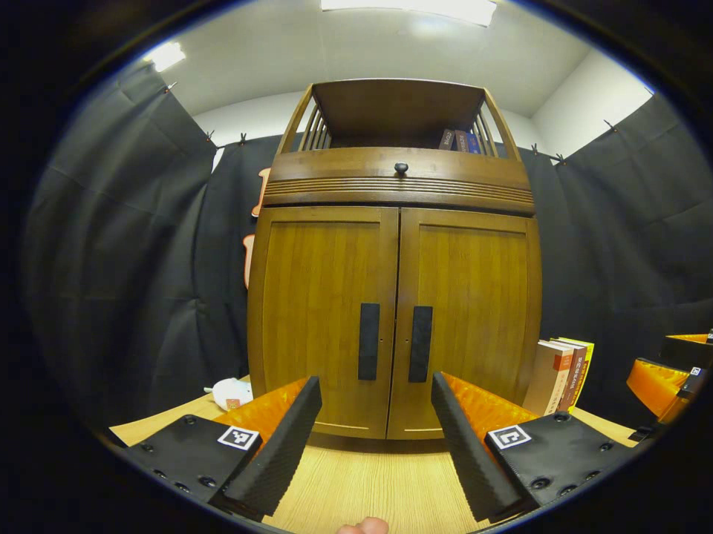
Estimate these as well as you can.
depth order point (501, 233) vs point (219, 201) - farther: point (219, 201)
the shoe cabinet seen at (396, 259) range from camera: 411 mm
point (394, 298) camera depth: 402 mm
